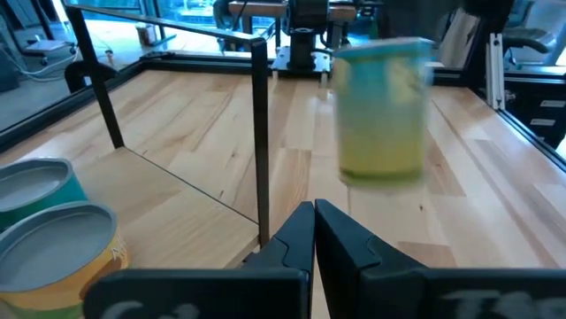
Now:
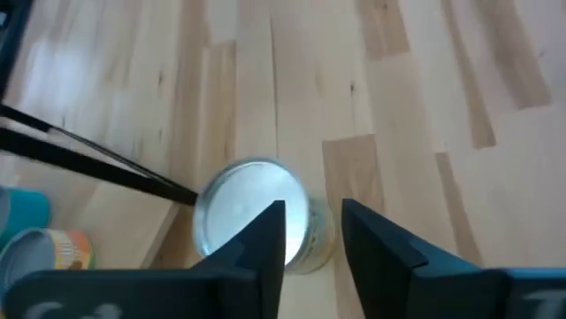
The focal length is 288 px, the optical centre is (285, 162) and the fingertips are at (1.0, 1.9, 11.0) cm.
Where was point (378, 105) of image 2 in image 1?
[448, 225]
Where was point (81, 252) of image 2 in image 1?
[125, 254]
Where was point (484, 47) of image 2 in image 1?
[529, 211]
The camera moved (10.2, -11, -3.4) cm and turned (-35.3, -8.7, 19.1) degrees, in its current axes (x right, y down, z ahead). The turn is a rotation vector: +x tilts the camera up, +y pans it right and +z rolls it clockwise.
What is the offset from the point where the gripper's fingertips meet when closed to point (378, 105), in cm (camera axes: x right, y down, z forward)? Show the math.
In image 1: (448, 225)
Lens distortion: small
Corrected for the turn = (448, 225) rotated by (35.3, 8.7, -19.1) degrees = (521, -45)
Parallax in y = -45 - 105 = -150 px
Pixels from centre = -45 - 162 = -207 px
Depth = (focal length * move down - pixels from centre * move ahead) / parallax = (288 * (-11) - (-207) * (-3.4)) / (-150) = (-3168 - 703.8) / (-150) = -3871.8 / (-150) = 25.8 cm
Right of the camera = (x - centre x) * depth / focal length = (378 - 285) * 25.8 / 288 = 8.3 cm
Down from the camera = (y - centre y) * depth / focal length = (105 - 162) * 25.8 / 288 = -5.1 cm
Offset = (right, down, depth) - fingertips = (8.3, -5.1, 25.8) - (1.0, 1.9, 11.0) = (7.3, -7.0, 14.8) cm
Between the fingers? no
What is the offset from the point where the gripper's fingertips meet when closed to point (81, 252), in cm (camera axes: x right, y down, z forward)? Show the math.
In image 1: (125, 254)
Lens distortion: small
Corrected for the turn = (125, 254) rotated by (35.3, 8.7, -19.1) degrees = (190, 110)
Parallax in y = 110 - 252 = -142 px
Pixels from centre = 110 - 162 = -52 px
Depth = (focal length * move down - pixels from centre * move ahead) / parallax = (288 * (-11) - (-52) * (-3.4)) / (-142) = (-3168 - 176.8) / (-142) = -3344.8 / (-142) = 23.6 cm
Right of the camera ~ -17.0 cm
Down from the camera ~ 7.5 cm
Offset = (right, down, depth) - fingertips = (-17.0, 7.5, 23.6) - (1.0, 1.9, 11.0) = (-18.0, 5.6, 12.6) cm
Between the fingers? no
